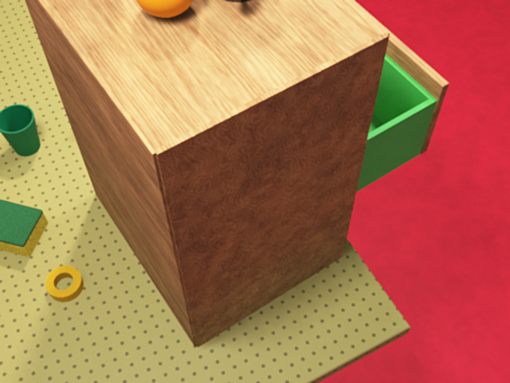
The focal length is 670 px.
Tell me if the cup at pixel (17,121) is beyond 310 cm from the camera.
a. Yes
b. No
b.
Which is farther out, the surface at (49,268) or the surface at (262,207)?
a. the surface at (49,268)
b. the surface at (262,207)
a.
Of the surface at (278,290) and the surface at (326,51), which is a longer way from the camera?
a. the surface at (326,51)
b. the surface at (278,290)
b.
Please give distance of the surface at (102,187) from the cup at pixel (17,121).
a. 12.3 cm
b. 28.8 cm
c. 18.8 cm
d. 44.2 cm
b.
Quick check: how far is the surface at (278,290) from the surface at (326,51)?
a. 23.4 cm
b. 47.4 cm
b.
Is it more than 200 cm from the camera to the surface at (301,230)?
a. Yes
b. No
b.
